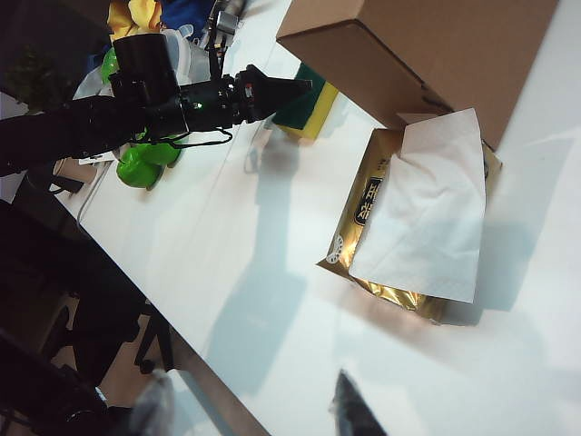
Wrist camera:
Query: Self-check: in my camera frame, up or down to aim at the box at [408, 56]? Tell me briefly.
Result: Up.
Query: does the gripper need to shift left to line up with the box at [408, 56]
Result: No.
Query: Quick one: depth of the sponge, in centimeters? Round it. Tell me briefly.
Result: Somewhere near 51 cm.
Query: How far ahead of your fingertips is the box at [408, 56], counting only the way the gripper faces, in centimeters? Round it. Tell me briefly.
Result: 21 cm forward.
